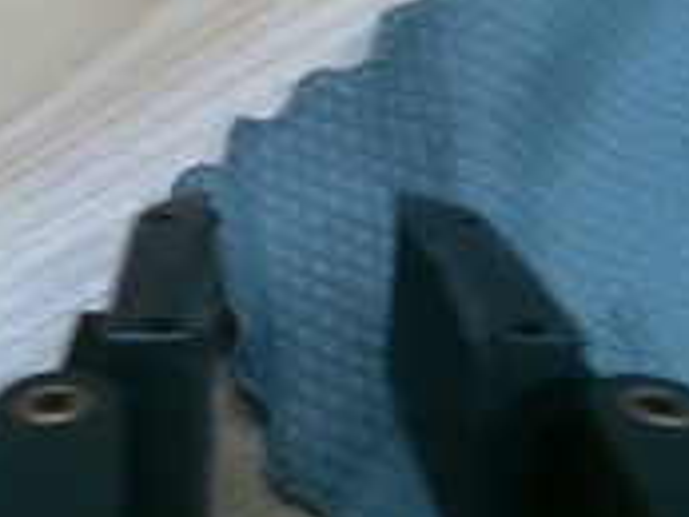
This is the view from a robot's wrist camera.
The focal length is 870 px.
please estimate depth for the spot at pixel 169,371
approximately 7.2 centimeters
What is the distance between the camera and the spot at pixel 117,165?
approximately 11.8 centimeters
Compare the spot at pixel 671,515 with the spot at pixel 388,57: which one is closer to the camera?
the spot at pixel 671,515
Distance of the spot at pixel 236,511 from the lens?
approximately 10.2 centimeters
